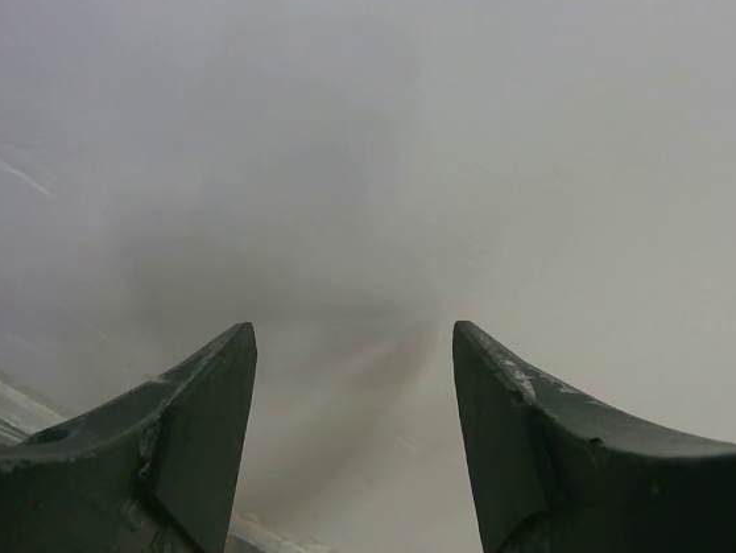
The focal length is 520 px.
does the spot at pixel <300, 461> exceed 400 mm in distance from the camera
No.
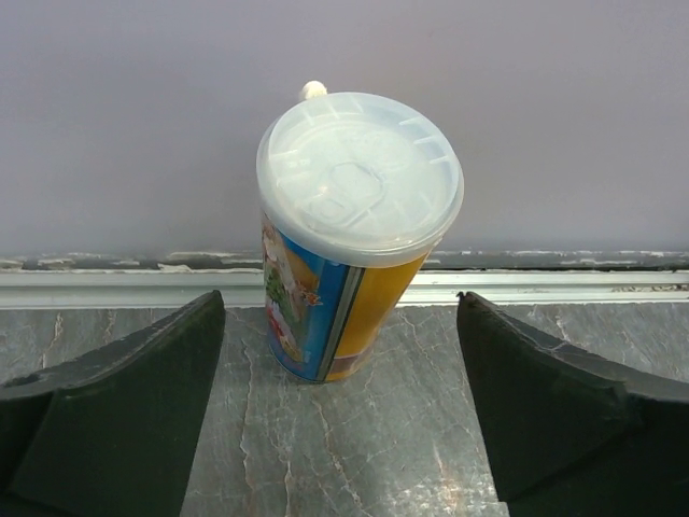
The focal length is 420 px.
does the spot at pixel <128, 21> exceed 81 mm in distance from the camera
Yes.
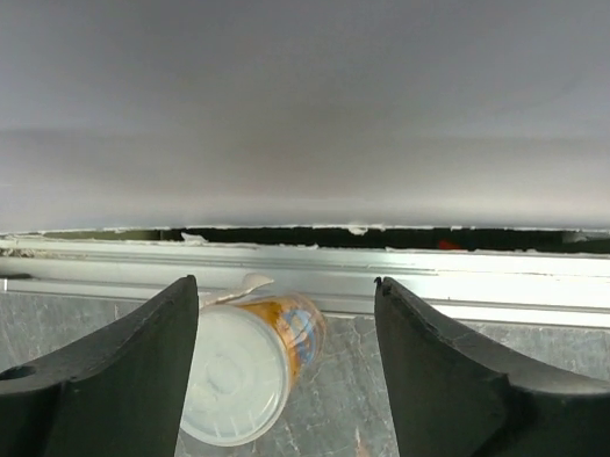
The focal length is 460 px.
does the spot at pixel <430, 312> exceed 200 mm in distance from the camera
No.
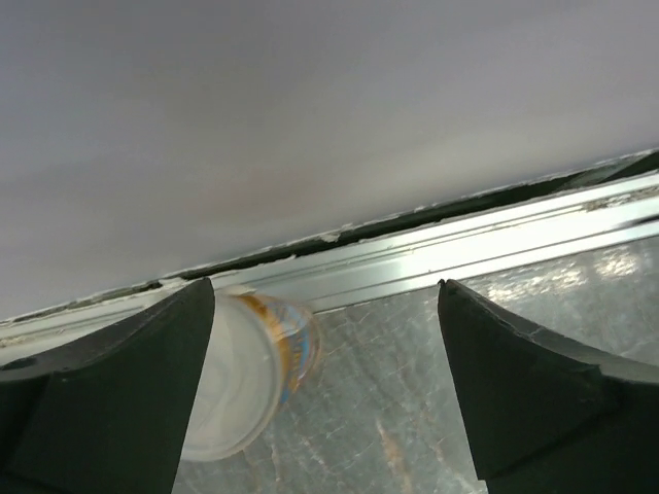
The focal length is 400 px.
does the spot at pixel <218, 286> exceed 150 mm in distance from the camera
Yes.
